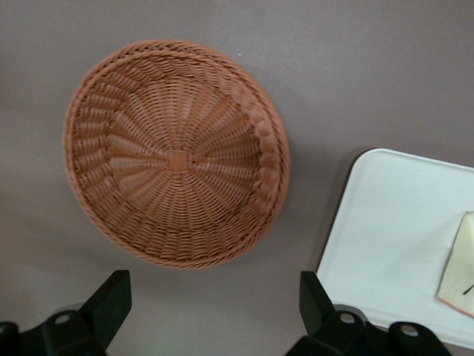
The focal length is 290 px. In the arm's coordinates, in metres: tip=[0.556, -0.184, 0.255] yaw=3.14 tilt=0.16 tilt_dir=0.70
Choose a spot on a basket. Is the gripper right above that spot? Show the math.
Basket: at (176, 153)
Where the gripper would land: (250, 173)
Offset right in the picture: about -0.102 m
Offset up in the picture: about 0.027 m
Picture right, in the arm's axes = (cos(yaw), sin(yaw)) = (cos(3.14), sin(3.14)) = (-1.000, 0.002)
Picture up, in the arm's axes = (-sin(yaw), cos(yaw)) = (-0.002, -1.000)
Move = offset right * picture right + offset up * picture up = -0.102 * (-1.000, 0.002) + 0.027 * (-0.002, -1.000) = (0.102, -0.027) m
New position = tip + move = (0.556, -0.184) + (0.102, -0.027) = (0.658, -0.211) m
Distance to move = sqrt(0.102^2 + (-0.027)^2) = 0.106 m
Lined up (within 0.02 m)? 0.106 >= 0.02, so no
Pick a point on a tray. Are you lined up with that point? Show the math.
Tray: at (392, 236)
Where the gripper would land: (250, 173)
Offset right in the picture: about 0.201 m
Offset up in the picture: about -0.094 m
Picture right, in the arm's axes = (cos(yaw), sin(yaw)) = (cos(3.14), sin(3.14)) = (-1.000, 0.002)
Picture up, in the arm's axes = (-sin(yaw), cos(yaw)) = (-0.002, -1.000)
Move = offset right * picture right + offset up * picture up = 0.201 * (-1.000, 0.002) + (-0.094) * (-0.002, -1.000) = (-0.201, 0.094) m
New position = tip + move = (0.556, -0.184) + (-0.201, 0.094) = (0.355, -0.090) m
Distance to move = sqrt((-0.201)^2 + 0.094^2) = 0.222 m
Lined up (within 0.02 m)? 0.222 >= 0.02, so no
